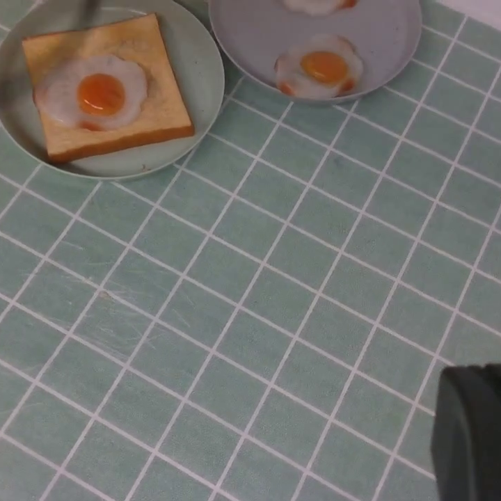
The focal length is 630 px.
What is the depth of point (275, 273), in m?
0.490
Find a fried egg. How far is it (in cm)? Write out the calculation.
Position in the image: (90, 94)
Opposite edges: (34, 92), (147, 92)
Size in the image = 147 - 34 = 113 px
Physical size ≈ 9.0 cm
Depth = focal length × physical size / size in the image = 630 × 9.0 / 113 = 50.2 cm
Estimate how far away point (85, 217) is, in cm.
49.9
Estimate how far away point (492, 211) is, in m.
0.519
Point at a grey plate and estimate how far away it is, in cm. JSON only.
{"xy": [195, 56], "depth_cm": 54.7}
